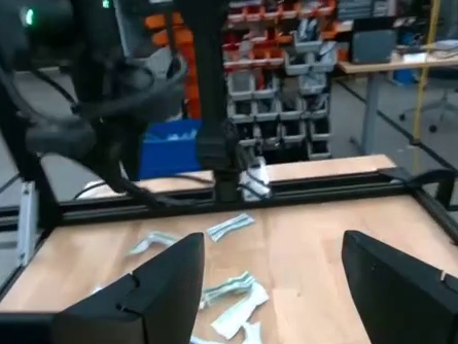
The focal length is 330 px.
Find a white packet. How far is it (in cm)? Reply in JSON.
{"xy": [235, 317], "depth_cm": 44.4}
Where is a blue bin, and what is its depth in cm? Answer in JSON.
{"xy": [169, 159], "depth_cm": 228.7}
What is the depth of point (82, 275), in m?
0.544
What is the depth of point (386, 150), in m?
2.719
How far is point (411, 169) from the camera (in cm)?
242.8
